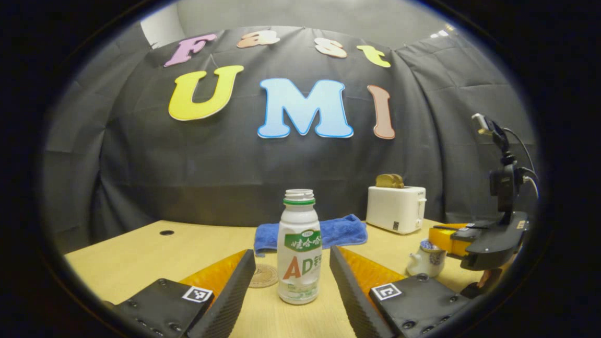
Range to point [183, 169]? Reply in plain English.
The depth is 548 mm.

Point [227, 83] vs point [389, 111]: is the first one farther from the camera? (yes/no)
No

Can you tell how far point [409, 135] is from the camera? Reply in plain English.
Approximately 711 mm.

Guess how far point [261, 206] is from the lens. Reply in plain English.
I'd estimate 599 mm.

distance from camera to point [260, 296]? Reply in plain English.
204 mm or so.

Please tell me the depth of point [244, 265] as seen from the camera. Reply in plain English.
104 mm, roughly.

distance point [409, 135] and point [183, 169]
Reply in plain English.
Somewhere around 1052 mm.

